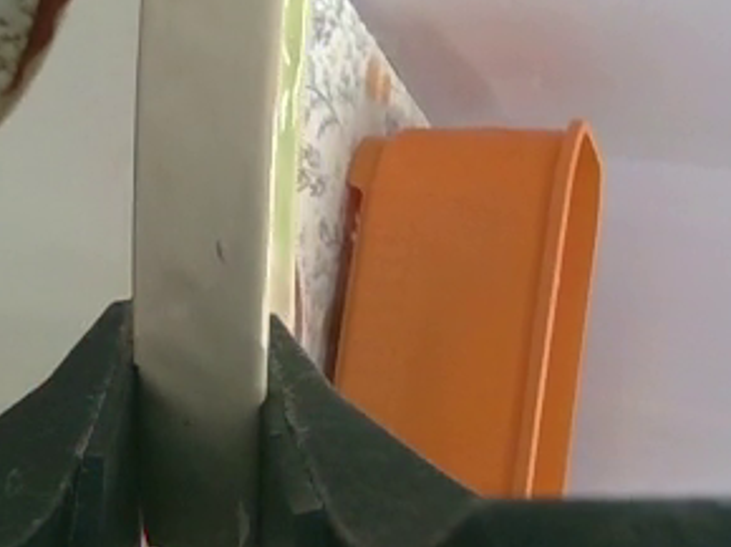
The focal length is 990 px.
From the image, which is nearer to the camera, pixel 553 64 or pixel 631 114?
pixel 553 64

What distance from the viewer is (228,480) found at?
119mm

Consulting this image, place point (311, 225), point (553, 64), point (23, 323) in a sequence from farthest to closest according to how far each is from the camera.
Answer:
point (553, 64) > point (311, 225) > point (23, 323)

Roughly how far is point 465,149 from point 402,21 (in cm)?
12.5

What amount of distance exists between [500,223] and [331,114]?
14.3 centimetres

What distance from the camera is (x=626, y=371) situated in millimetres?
1007

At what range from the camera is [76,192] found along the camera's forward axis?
0.424 m

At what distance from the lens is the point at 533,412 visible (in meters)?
0.700

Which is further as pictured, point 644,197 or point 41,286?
point 644,197

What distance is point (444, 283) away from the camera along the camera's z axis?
0.736m

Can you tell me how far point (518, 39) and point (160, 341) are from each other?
0.723m

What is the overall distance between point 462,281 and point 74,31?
1.288ft

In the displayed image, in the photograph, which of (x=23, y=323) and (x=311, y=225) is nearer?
(x=23, y=323)

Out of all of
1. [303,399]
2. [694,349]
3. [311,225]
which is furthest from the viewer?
[694,349]

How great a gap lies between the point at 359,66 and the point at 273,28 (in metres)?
0.683

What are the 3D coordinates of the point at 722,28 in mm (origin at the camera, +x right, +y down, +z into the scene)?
(240, -167, 706)

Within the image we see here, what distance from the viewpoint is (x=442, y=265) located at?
738mm

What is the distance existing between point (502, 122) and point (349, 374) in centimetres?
37.6

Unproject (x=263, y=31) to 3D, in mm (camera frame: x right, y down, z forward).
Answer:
(-11, -25, 102)

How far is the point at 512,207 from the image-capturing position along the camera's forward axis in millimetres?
722

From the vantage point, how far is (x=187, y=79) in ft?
0.336

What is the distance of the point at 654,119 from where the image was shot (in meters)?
0.914

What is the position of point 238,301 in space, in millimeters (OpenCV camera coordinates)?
(-14, 3, 111)
